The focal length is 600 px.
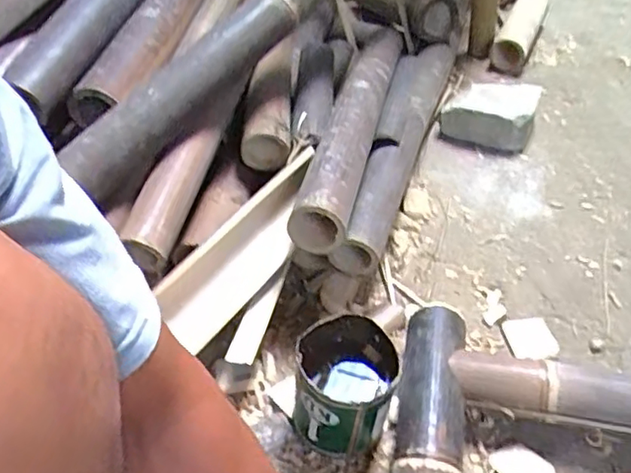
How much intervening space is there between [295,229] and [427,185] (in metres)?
0.33

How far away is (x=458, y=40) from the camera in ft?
3.77

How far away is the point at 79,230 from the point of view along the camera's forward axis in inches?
9.53

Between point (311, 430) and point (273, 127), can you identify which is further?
point (273, 127)

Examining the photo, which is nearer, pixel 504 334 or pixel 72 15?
pixel 504 334

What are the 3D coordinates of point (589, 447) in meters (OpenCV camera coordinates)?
(0.287, 0.220, 0.630)

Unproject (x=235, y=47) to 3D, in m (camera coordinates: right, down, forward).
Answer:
(-0.106, -0.250, 0.801)

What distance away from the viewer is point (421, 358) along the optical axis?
0.63m

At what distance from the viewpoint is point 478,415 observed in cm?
66.2

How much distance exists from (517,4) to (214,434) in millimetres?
1114

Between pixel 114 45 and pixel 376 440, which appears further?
pixel 114 45

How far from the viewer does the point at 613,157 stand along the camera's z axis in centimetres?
94.7

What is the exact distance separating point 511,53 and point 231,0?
0.50 metres

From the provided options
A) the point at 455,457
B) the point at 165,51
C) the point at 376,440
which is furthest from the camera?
the point at 165,51

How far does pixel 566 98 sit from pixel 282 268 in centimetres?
64.1

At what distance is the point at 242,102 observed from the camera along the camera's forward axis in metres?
0.84

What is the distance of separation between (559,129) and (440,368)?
0.58 meters

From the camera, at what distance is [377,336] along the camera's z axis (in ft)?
2.04

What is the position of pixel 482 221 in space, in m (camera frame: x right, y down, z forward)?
(0.242, -0.021, 0.875)

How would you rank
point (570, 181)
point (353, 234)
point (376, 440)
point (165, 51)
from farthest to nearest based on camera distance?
point (570, 181) → point (165, 51) → point (353, 234) → point (376, 440)

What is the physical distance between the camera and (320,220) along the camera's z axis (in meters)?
0.66

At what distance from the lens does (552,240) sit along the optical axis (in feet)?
2.75

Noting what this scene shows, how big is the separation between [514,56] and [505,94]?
0.584 feet
